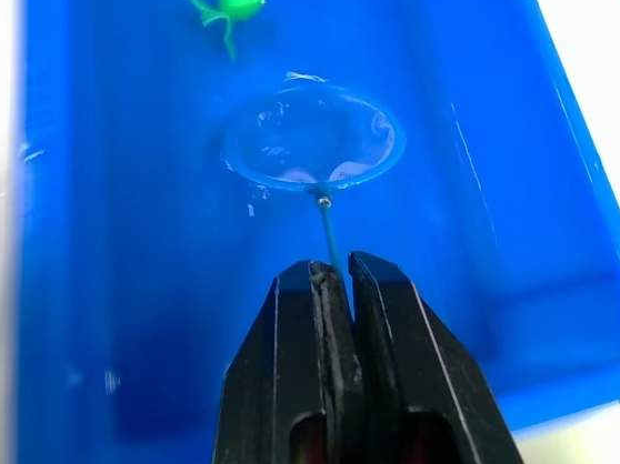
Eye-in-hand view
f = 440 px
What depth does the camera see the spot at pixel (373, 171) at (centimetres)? It's roughly 17.7 centimetres from the lens.
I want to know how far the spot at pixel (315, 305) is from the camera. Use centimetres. Roughly 7.1 centimetres.
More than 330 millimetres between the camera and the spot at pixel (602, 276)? No.
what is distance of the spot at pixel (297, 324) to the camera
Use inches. Depth: 2.6 inches.
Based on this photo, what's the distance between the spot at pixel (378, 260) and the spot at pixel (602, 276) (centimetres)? Best guess: 12.1 centimetres.
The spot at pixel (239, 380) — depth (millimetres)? Around 60 millimetres.
